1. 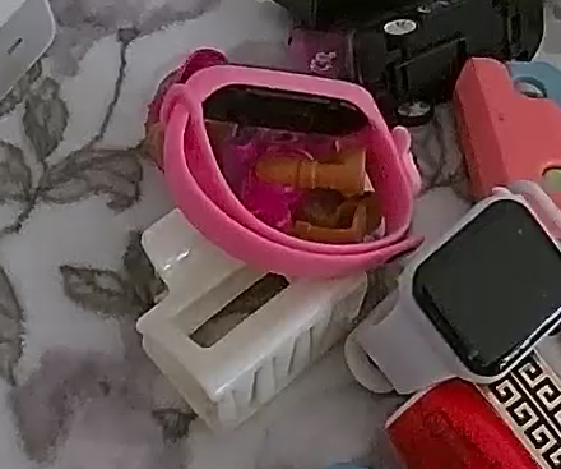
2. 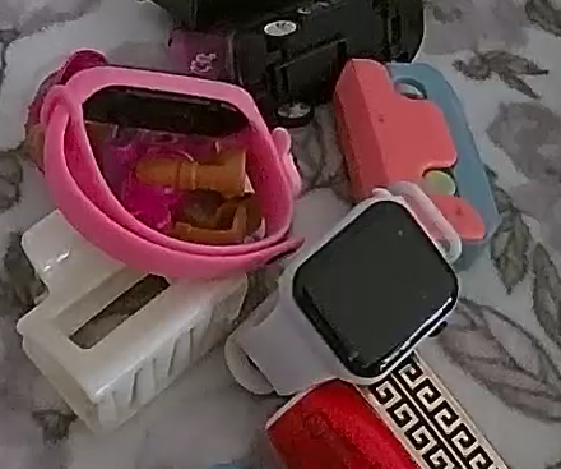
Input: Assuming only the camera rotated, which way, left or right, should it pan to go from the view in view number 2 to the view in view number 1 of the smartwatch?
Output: left
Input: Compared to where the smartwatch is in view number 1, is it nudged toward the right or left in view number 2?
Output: left
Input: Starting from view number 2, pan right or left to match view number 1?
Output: left
